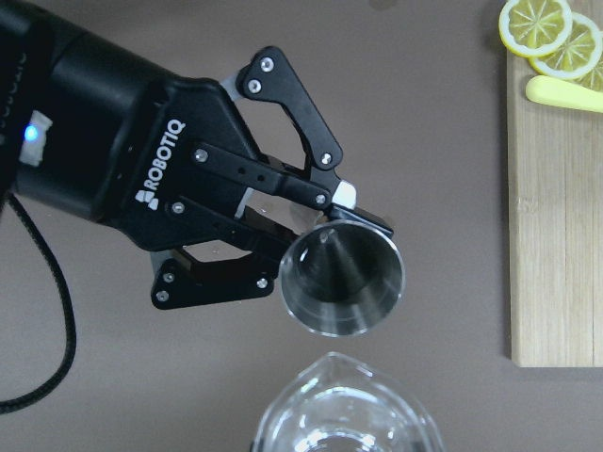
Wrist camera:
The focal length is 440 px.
Depth reading at the jigger at pixel (341, 279) (centimetres)? -> 19.4 cm
When you look at this picture and think about how far things are from the camera, which would you say is nearer, the spot at (497, 82) or the spot at (61, 205)? -> The spot at (61, 205)
Can you tell if the spot at (65, 174) is more than 30 cm away from the camera? Answer yes or no. -> No
